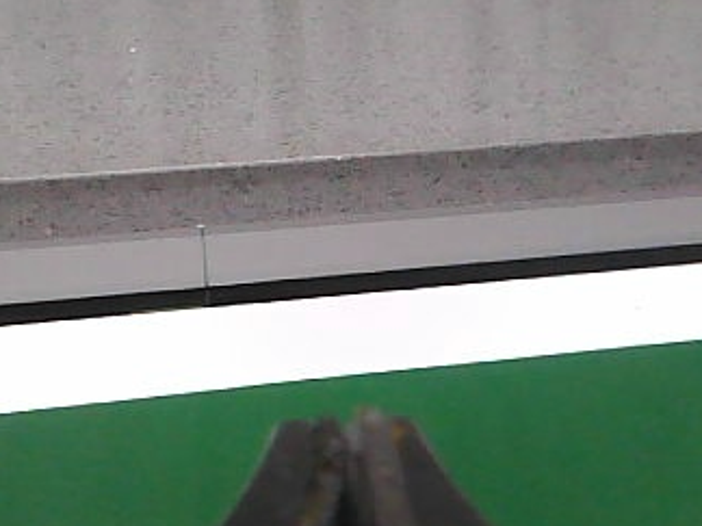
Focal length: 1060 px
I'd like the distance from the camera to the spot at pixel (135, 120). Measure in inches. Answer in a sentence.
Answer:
Measured from the camera, the spot at pixel (135, 120) is 25.0 in away.
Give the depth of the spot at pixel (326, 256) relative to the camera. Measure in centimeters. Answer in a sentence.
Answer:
Looking through the camera, the spot at pixel (326, 256) is about 63.8 cm away.
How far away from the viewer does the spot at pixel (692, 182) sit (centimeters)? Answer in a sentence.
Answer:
From the viewpoint of this photo, the spot at pixel (692, 182) is 63.3 cm away.
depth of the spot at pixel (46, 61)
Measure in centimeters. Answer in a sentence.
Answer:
In camera coordinates, the spot at pixel (46, 61) has a depth of 71.8 cm.
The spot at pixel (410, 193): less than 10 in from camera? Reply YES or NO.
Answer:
NO
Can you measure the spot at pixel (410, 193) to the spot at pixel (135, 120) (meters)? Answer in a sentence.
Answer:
The estimated distance from the spot at pixel (135, 120) to the spot at pixel (410, 193) is 0.172 m.
